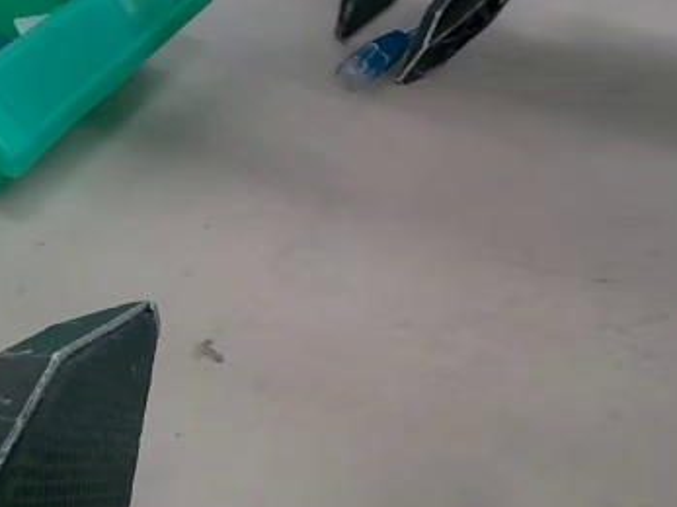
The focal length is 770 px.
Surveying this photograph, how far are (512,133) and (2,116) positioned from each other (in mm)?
157

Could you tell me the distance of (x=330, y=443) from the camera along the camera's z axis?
16.8cm

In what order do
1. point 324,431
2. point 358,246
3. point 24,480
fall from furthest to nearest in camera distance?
point 358,246
point 324,431
point 24,480

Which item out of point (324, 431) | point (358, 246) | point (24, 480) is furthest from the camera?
point (358, 246)

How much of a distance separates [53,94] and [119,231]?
4.5 cm

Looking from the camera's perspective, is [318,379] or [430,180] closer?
[318,379]

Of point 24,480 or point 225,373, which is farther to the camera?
point 225,373

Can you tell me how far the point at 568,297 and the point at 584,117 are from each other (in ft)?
0.306

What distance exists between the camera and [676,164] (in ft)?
0.834

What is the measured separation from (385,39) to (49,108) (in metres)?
0.130

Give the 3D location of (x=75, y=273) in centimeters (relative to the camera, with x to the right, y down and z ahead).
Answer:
(-7.0, 0.5, 20.7)

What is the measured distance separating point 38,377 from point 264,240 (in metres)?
0.148

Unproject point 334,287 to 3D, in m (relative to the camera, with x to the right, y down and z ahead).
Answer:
(-0.001, 0.009, 0.206)

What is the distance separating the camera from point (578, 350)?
0.624 feet

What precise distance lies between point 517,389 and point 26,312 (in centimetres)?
12.2

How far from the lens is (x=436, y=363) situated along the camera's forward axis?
0.186 meters

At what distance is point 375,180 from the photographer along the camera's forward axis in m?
0.242

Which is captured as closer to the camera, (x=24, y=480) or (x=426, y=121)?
(x=24, y=480)

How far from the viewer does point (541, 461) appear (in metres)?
0.164

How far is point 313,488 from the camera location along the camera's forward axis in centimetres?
15.9

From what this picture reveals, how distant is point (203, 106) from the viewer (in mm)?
271

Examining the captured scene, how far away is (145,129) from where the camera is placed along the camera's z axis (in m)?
0.261

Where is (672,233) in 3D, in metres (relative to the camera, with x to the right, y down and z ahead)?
(0.099, -0.006, 0.227)
